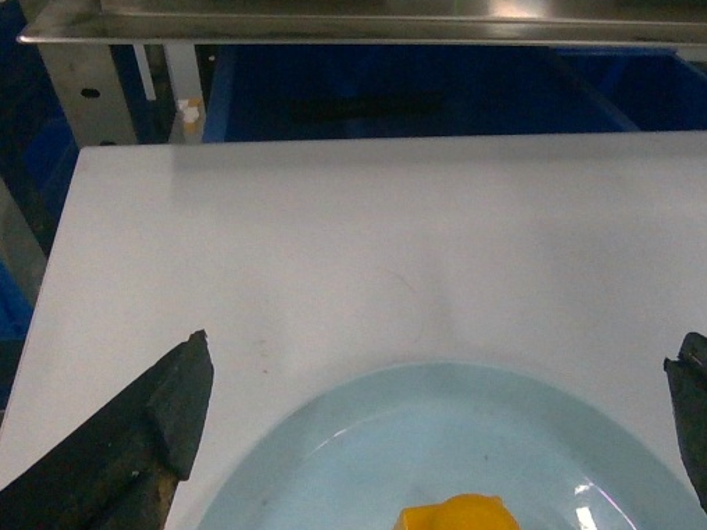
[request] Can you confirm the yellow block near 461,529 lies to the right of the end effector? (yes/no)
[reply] yes
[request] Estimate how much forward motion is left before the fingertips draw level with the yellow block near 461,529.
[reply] 9 mm
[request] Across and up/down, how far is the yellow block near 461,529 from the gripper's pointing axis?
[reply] right by 10 mm and down by 65 mm
